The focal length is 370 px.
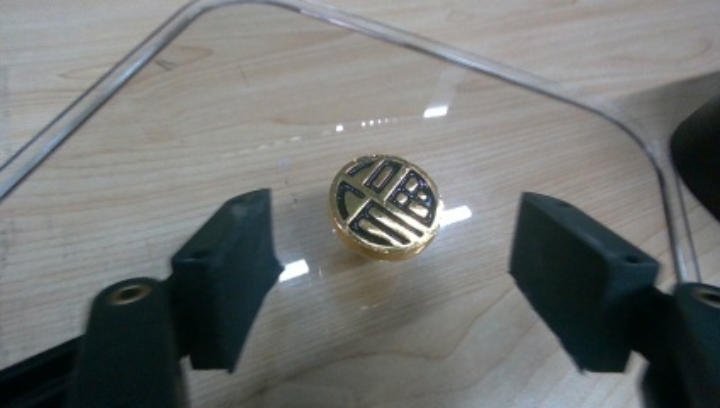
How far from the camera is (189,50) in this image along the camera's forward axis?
0.17 m

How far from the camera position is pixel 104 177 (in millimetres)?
132

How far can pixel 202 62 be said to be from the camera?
6.69 inches

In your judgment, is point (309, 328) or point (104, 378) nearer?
point (104, 378)

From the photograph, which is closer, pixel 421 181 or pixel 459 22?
pixel 421 181

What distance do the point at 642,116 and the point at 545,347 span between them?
0.499ft

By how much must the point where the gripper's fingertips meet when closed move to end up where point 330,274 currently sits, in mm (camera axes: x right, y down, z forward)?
(-20, 16, 13)

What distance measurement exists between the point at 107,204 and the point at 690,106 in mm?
295

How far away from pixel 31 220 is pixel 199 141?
0.195ft

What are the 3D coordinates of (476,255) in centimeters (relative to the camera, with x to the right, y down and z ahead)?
(4.4, 1.9, 13.9)

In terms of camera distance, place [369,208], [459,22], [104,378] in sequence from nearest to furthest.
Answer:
[104,378] < [369,208] < [459,22]

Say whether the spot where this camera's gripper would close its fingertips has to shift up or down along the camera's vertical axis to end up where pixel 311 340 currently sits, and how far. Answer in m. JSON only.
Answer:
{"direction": "down", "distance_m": 0.035}

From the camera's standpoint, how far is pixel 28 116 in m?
0.14

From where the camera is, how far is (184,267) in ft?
0.21

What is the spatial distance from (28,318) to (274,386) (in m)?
0.07

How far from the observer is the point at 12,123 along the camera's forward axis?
13.9 centimetres

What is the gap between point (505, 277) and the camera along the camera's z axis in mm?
136

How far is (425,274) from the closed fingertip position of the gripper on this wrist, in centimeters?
2.9

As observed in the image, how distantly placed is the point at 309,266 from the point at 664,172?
17.7cm

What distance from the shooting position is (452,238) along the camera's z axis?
14.1 cm

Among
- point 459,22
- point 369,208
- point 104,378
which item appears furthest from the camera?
point 459,22

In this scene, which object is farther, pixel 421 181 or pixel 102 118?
pixel 102 118

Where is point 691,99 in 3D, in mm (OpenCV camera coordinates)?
(194, -61, 214)

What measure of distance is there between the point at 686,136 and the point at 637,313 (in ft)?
0.54

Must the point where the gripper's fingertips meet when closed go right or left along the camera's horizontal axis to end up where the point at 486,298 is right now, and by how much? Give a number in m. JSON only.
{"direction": "right", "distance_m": 0.035}

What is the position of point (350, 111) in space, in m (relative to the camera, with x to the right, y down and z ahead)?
(-0.004, -0.042, 0.167)

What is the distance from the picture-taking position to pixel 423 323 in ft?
0.40
